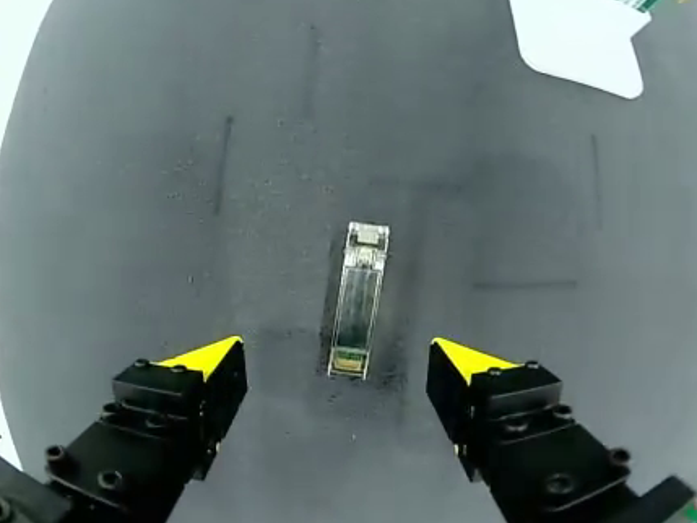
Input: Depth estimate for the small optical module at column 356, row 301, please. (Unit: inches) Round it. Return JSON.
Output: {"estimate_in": 5}
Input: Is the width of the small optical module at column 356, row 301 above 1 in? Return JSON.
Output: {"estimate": false}
